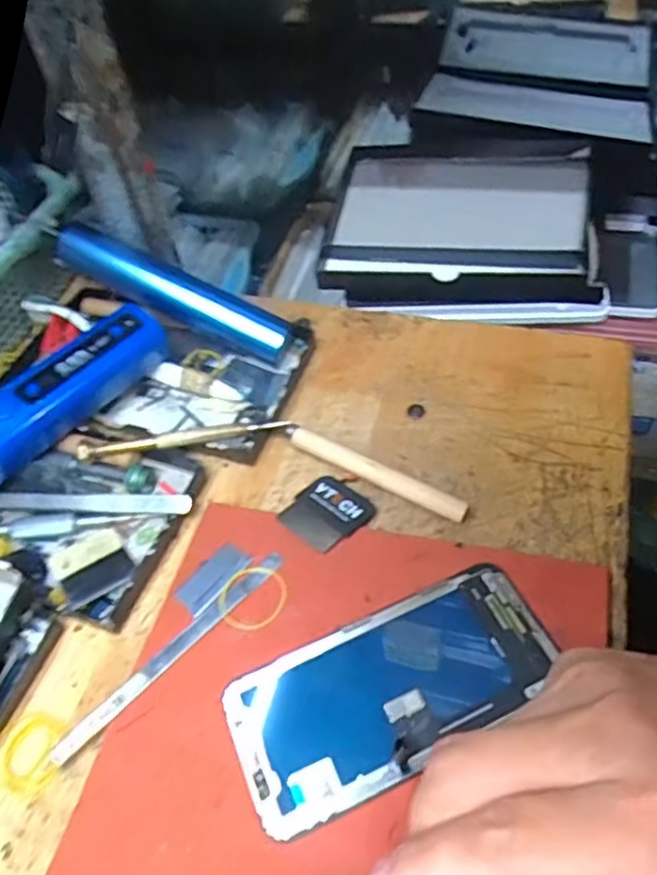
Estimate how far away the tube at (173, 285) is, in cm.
41.8
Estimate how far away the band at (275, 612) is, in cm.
32.0
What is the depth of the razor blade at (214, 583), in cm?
33.2
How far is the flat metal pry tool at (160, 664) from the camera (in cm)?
30.7
